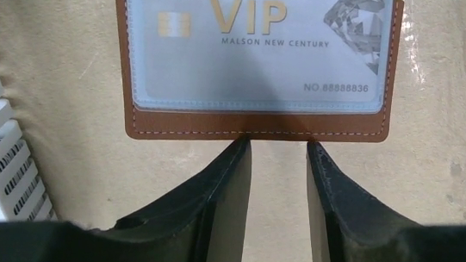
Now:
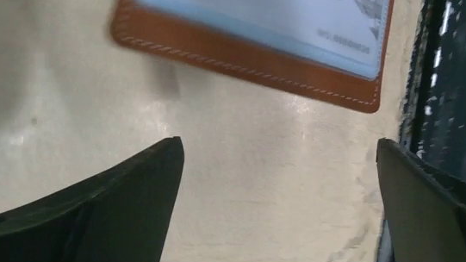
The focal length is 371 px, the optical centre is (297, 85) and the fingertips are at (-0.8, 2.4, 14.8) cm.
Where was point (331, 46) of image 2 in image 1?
[322, 96]
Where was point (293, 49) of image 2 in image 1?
[283, 108]
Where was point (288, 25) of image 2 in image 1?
[272, 90]
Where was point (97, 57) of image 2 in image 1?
[136, 141]
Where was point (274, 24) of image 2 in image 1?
[257, 93]
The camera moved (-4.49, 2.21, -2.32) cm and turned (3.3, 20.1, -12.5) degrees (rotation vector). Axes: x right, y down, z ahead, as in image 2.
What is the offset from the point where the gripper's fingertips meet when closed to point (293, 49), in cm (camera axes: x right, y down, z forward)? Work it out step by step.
Match in image 1: (283, 108)
Lens distortion: small
Corrected for the turn = (283, 108) rotated by (-3.3, -20.1, 12.5) degrees = (138, 113)
Shift in x = 138 - 293 = -155 px
Pixels from centre = 138 - 297 = -159 px
Depth = (focal length · move right - pixels from centre · move ahead) / shift = (371 · (-4.49) - (-159) · (-2.32)) / (-155) = (-1665.79 - 368.88) / (-155) = -2034.67 / (-155) = 13.1 cm
Right of the camera = (x - centre x) · depth / focal length = (293 - 297) · 13.1 / 371 = -0.1 cm
Down from the camera = (y - centre y) · depth / focal length = (49 - 85) · 13.1 / 371 = -1.3 cm
Offset = (right, down, depth) - fingertips = (-0.1, -1.3, 13.1) - (-0.8, 2.4, 14.8) = (0.7, -3.7, -1.7) cm
Between the fingers? no
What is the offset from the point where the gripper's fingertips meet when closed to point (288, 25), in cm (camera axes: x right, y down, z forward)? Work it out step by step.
Match in image 1: (272, 90)
Lens distortion: small
Corrected for the turn = (272, 90) rotated by (-3.3, -20.1, 12.5) degrees = (130, 92)
Shift in x = 130 - 288 = -158 px
Pixels from centre = 130 - 297 = -167 px
Depth = (focal length · move right - pixels from centre · move ahead) / shift = (371 · (-4.49) - (-167) · (-2.32)) / (-158) = (-1665.79 - 387.44) / (-158) = -2053.23 / (-158) = 13.0 cm
Right of the camera = (x - centre x) · depth / focal length = (288 - 297) · 13.0 / 371 = -0.3 cm
Down from the camera = (y - centre y) · depth / focal length = (25 - 85) · 13.0 / 371 = -2.1 cm
Offset = (right, down, depth) - fingertips = (-0.3, -2.1, 13.0) - (-0.8, 2.4, 14.8) = (0.5, -4.5, -1.8) cm
Between the fingers? no
